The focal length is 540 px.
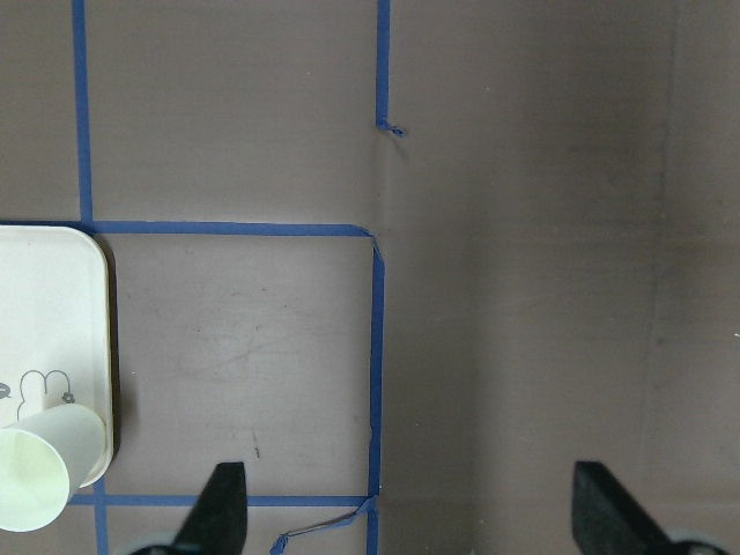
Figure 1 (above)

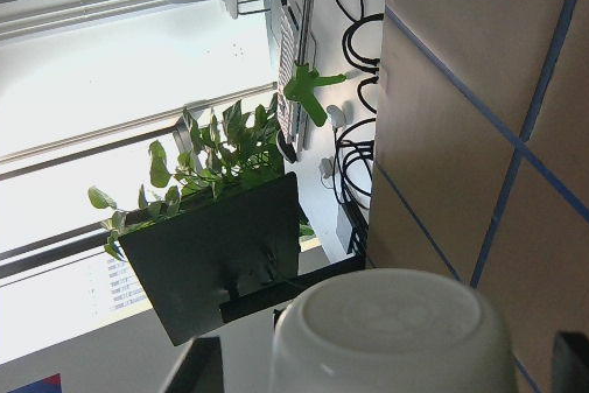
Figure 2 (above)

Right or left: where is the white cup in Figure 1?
left

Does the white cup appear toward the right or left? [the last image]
right

